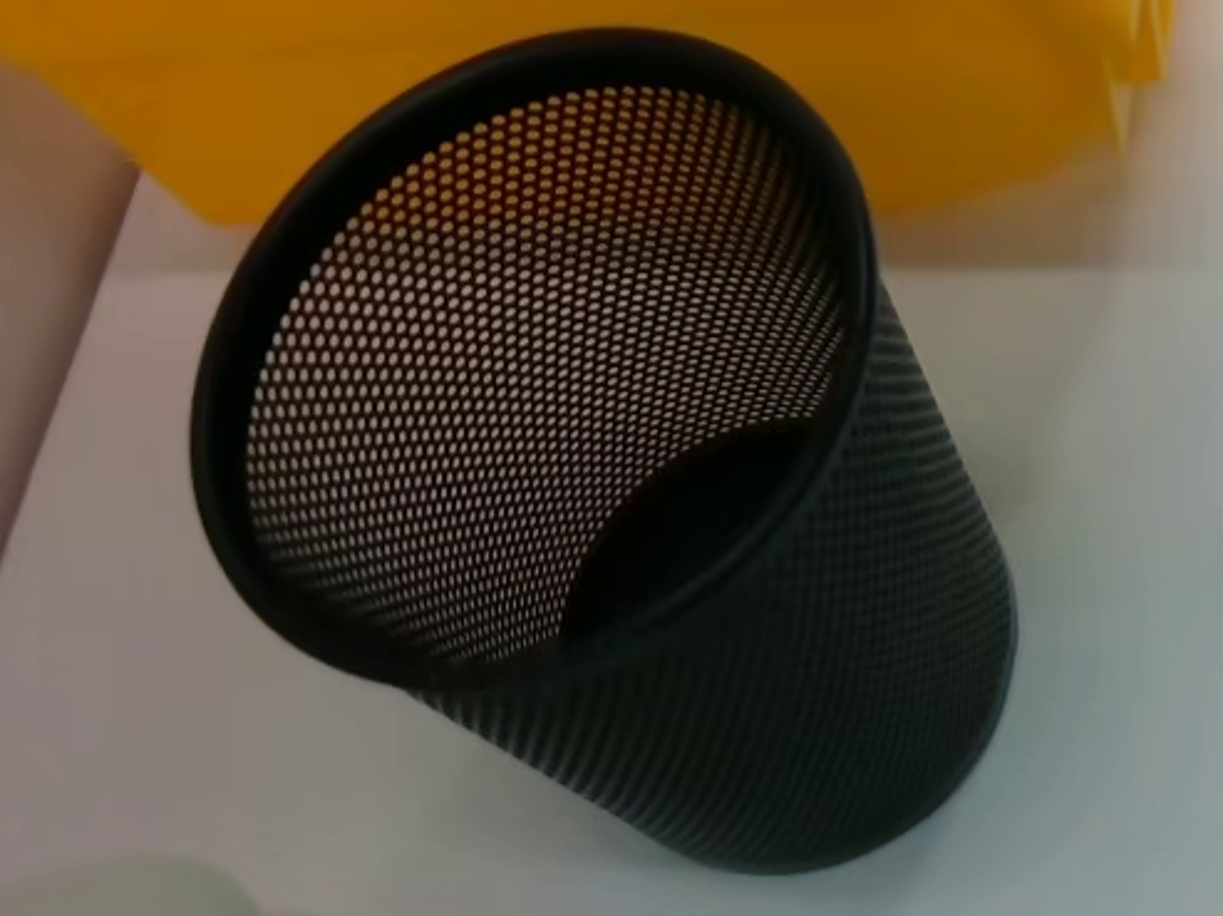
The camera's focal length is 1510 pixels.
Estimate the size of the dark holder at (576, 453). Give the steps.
Real size ~ 12.2 cm
Opposite edges: (271, 219), (1012, 616)
Size in the image = sqrt((1012 - 271)**2 + (616 - 219)**2) = 841 px
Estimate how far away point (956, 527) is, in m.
0.206
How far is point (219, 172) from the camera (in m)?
0.312
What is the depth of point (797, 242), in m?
0.208
